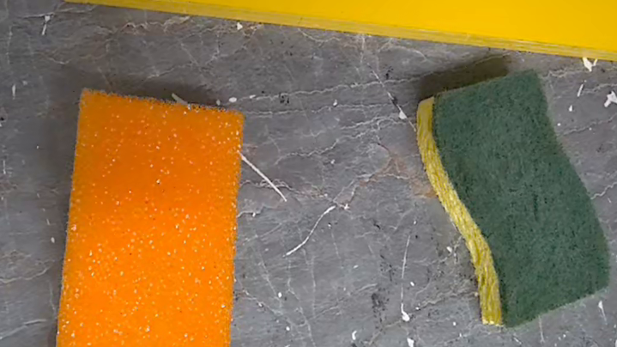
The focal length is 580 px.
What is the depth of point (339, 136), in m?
0.285
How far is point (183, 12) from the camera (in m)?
0.270
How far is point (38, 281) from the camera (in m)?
0.240
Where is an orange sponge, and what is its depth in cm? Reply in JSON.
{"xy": [145, 317], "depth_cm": 22.9}
